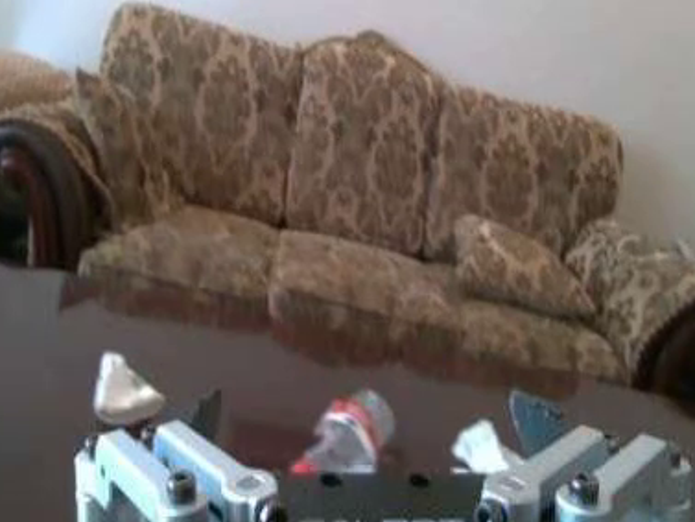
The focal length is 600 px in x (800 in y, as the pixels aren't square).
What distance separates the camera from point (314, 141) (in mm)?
2280

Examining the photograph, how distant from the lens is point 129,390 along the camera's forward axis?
2.879ft

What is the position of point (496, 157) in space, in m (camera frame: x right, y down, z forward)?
(0.577, -0.304, 2.324)

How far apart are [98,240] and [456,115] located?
53.49 inches

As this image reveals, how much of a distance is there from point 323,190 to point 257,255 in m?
0.479

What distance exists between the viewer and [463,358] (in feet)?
4.485

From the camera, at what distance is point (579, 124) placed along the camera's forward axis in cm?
238.0

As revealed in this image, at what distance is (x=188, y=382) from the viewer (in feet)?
3.309

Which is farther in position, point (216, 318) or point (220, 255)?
point (220, 255)

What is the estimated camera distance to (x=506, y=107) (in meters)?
2.357

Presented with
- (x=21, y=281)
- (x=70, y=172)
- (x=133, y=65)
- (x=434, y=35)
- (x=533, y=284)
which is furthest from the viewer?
(x=434, y=35)

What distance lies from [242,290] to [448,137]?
1.031 meters

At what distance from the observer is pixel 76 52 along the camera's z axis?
8.024 feet

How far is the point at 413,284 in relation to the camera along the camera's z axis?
6.214 ft

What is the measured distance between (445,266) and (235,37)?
1037 mm

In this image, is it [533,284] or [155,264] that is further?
[533,284]

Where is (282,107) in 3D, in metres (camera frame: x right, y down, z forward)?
(-0.248, -0.443, 2.273)

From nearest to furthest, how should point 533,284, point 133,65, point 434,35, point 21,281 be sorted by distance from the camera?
point 21,281 < point 533,284 < point 133,65 < point 434,35

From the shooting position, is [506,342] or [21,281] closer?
[21,281]

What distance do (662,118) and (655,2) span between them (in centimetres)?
38.1

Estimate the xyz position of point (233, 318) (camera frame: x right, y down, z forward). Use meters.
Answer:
(-0.246, 0.090, 1.290)

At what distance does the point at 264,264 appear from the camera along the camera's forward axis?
1854 millimetres

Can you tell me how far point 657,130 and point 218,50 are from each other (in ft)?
6.303
